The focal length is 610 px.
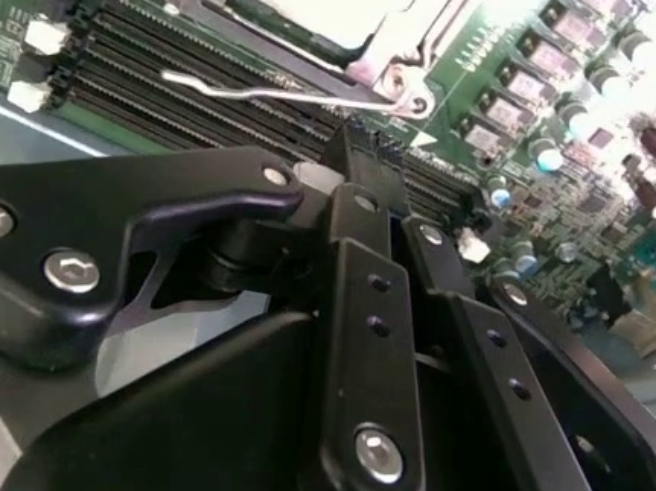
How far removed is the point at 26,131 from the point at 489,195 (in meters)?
0.151

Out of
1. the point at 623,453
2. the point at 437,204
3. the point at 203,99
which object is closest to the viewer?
the point at 623,453

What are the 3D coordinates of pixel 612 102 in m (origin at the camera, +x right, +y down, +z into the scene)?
(0.089, -0.045, 0.187)

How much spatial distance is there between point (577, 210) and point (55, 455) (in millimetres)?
198

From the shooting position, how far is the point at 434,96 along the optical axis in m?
0.188

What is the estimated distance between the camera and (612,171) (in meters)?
0.205

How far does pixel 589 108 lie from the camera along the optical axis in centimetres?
18.8

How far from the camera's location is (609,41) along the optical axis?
176mm

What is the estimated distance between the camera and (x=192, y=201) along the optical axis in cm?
9.4

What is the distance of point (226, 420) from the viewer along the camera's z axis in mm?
68

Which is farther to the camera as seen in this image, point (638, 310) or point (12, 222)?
point (638, 310)

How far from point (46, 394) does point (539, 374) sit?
7.8 cm

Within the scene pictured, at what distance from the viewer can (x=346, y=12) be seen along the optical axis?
163 mm

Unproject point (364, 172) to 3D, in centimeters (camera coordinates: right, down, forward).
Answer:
(0.8, -1.6, 13.6)

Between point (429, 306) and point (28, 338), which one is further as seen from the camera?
point (429, 306)

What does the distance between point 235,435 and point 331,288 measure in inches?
1.12

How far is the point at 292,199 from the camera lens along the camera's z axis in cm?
11.1

